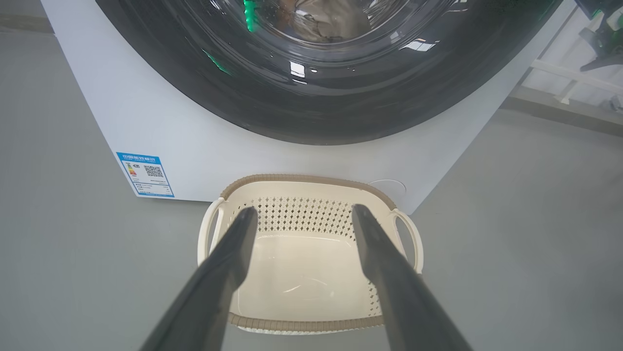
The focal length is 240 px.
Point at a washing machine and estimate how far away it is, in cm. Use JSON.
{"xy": [347, 89], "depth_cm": 28.0}
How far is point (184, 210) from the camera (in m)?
0.460
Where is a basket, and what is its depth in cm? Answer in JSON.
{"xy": [305, 294], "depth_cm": 39.0}
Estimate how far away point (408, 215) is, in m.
0.540
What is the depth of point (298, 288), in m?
0.395
